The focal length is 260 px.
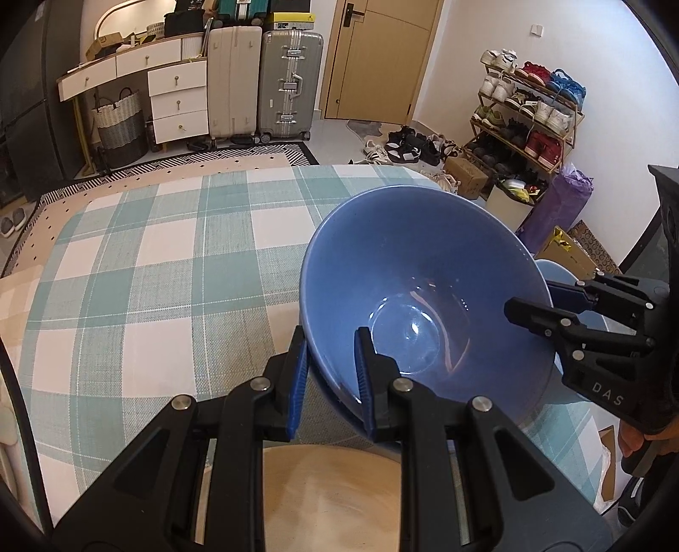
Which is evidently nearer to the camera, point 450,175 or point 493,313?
point 493,313

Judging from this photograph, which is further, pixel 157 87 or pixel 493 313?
pixel 157 87

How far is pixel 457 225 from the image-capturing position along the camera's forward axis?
21.7cm

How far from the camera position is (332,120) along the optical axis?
2.500 metres

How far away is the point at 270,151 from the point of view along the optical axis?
1.774 metres

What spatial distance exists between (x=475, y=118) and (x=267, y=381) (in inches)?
90.89

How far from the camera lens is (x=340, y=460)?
0.531 feet

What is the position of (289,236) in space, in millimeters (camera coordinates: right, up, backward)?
(-64, 46, -379)

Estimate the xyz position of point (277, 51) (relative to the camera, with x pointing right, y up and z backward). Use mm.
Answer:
(-376, 1470, -1289)

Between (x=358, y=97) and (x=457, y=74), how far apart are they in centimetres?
113.7

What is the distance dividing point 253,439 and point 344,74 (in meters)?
2.877

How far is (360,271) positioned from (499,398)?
0.490 ft

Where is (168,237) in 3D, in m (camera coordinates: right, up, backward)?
(-0.251, 0.045, -0.339)

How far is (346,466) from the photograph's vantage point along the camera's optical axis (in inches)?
6.35

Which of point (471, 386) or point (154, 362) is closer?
point (471, 386)

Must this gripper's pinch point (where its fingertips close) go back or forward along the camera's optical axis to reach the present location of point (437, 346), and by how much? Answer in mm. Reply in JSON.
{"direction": "forward", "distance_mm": 90}

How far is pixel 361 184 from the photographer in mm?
514

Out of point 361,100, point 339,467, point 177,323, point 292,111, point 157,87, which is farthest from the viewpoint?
point 361,100

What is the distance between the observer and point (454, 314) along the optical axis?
22.8 centimetres

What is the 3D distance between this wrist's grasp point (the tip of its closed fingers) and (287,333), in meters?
0.159

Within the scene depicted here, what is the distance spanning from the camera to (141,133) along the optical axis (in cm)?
144.4

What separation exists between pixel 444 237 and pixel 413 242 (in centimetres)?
3.0

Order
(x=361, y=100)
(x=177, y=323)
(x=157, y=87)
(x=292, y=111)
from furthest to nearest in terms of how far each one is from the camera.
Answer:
(x=361, y=100) → (x=292, y=111) → (x=157, y=87) → (x=177, y=323)

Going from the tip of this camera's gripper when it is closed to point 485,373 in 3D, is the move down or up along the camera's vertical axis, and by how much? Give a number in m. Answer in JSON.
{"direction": "down", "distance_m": 0.054}

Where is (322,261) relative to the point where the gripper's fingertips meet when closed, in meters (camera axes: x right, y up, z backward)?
(-0.007, 0.038, -0.033)

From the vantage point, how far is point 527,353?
0.509 ft

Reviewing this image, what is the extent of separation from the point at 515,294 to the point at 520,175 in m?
1.897
